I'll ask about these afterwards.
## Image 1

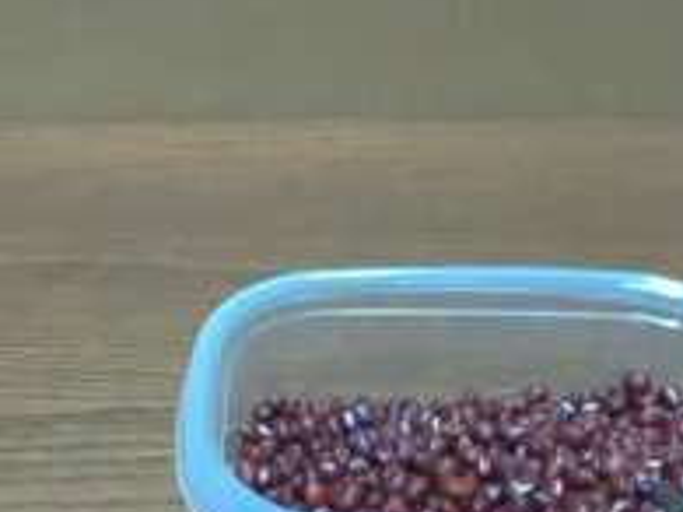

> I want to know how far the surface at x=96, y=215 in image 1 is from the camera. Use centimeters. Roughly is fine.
54 cm
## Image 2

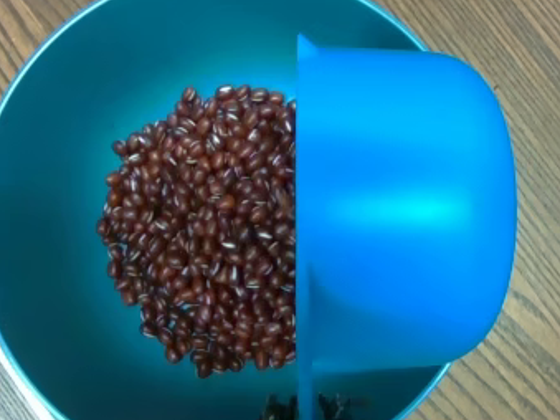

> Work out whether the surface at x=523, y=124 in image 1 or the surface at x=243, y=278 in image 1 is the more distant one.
the surface at x=523, y=124 in image 1
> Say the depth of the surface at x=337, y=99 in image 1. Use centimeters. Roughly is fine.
63 cm
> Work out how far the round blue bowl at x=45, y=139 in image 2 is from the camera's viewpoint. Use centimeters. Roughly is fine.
20 cm
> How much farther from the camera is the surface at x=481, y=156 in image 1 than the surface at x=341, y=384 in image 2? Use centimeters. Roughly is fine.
40 cm
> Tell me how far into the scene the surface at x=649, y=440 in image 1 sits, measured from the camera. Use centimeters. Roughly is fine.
34 cm
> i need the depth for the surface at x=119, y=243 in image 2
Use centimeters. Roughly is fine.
23 cm
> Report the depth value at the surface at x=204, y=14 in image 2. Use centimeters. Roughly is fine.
20 cm
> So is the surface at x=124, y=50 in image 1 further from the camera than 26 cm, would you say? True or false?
true
